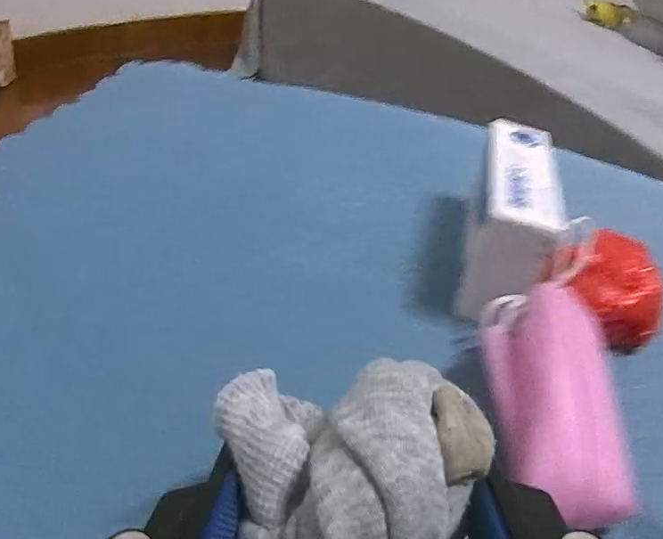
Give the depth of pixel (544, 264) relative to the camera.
204 mm.

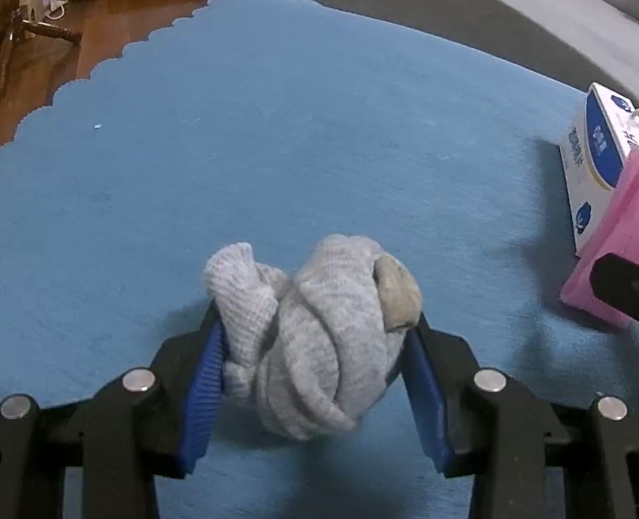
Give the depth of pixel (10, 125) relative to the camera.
950 mm.

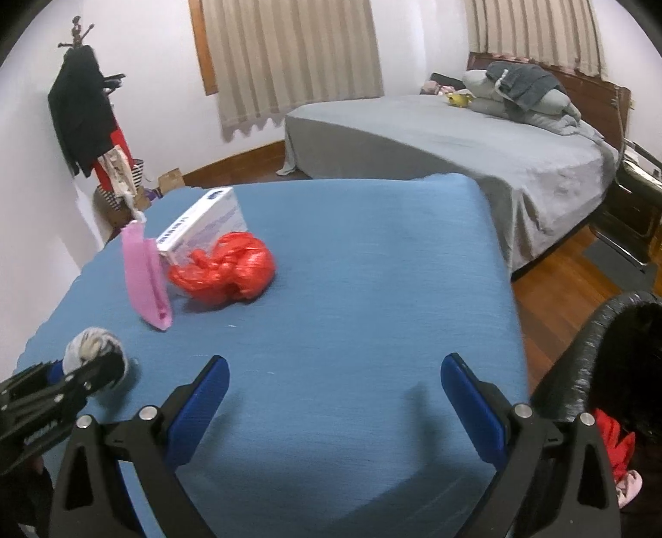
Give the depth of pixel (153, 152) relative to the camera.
1735 mm.

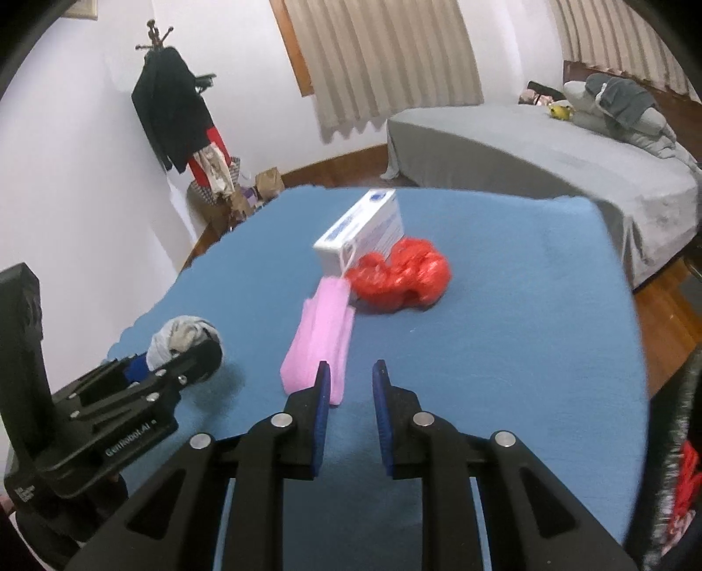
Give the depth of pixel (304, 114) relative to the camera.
1845 mm.

